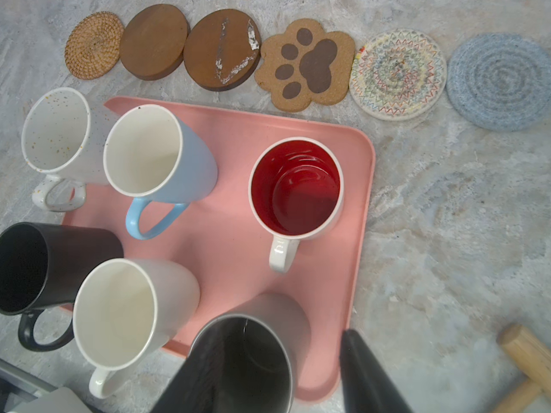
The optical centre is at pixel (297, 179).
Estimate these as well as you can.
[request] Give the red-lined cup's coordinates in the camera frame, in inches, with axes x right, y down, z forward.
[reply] (0.5, 0.2, 13.0)
